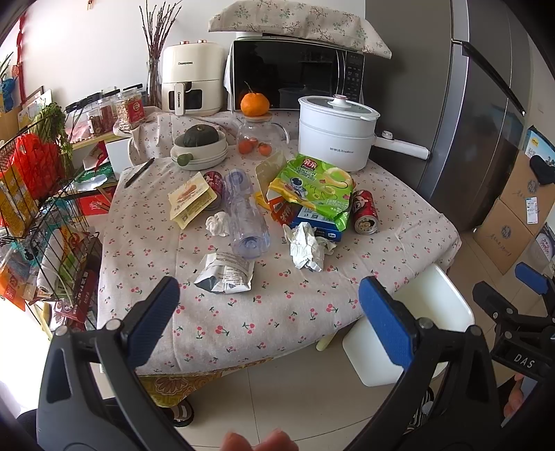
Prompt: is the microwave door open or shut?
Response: The microwave door is shut.

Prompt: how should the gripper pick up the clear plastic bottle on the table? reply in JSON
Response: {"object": "clear plastic bottle", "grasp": "around the body", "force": "light", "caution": "thin plastic can crush, and nearby packets could get knocked"}

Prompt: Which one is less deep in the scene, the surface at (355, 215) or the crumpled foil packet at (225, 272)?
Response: crumpled foil packet at (225, 272)

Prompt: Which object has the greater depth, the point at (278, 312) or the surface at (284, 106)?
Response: surface at (284, 106)

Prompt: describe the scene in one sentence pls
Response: A table with a patterned cloth holds snack packets, a plastic bottle, a can, a jar and a white pot, with a microwave and a grey fridge behind it and black gripper parts in the foreground.

